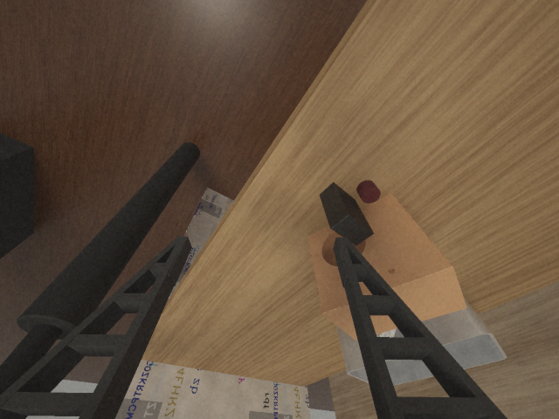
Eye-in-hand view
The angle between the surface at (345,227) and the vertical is 90°.
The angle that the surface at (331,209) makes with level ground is 90°.
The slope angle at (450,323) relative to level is 90°.
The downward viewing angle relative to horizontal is 53°.
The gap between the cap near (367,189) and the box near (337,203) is 7 millimeters.
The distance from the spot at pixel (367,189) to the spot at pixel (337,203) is 40 millimeters.
